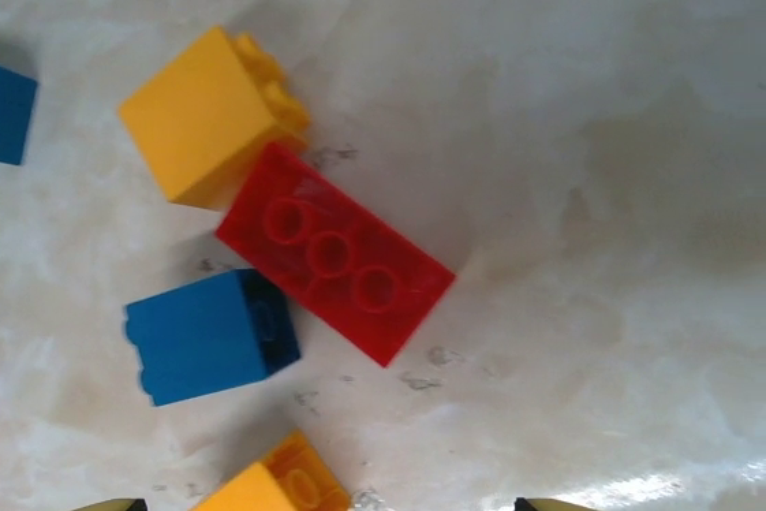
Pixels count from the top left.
Input: Range to the yellow lego at column 200, row 122?
[1] 0.144 m
[2] 0.074 m
Output: [1]
Input: check: width of the yellow lego at column 200, row 122 < 0.031 m?
[1] No
[2] Yes
Output: [1]
